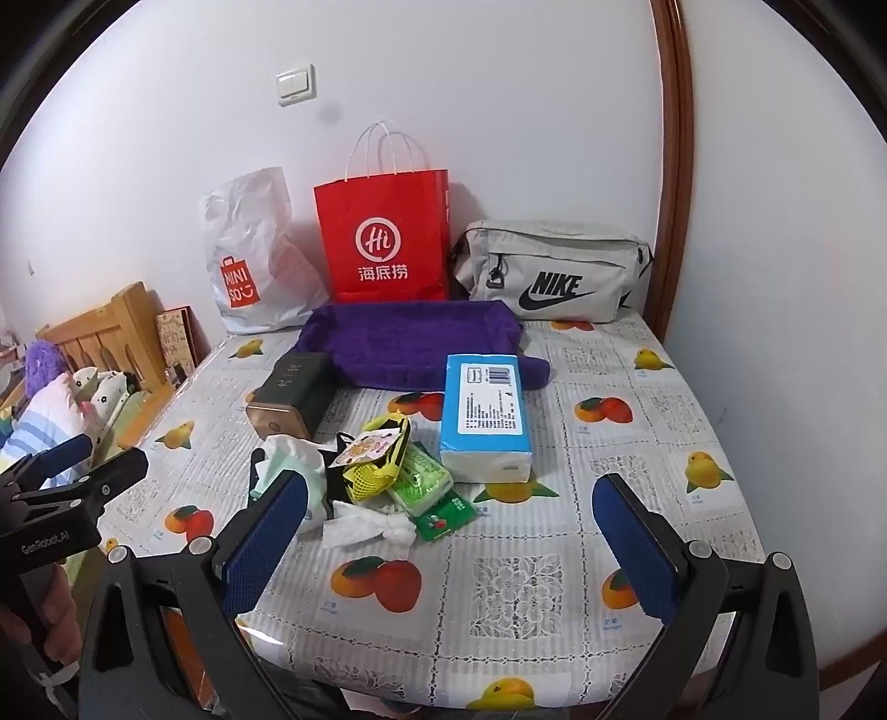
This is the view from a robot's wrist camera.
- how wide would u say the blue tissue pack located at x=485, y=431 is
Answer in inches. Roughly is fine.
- Close to 3in.
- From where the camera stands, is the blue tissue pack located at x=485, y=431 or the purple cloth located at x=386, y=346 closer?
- The blue tissue pack is nearer the lens.
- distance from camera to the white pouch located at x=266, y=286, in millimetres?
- Depth: 546mm.
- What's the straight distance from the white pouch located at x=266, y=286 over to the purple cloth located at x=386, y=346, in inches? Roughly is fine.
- 10in or so.
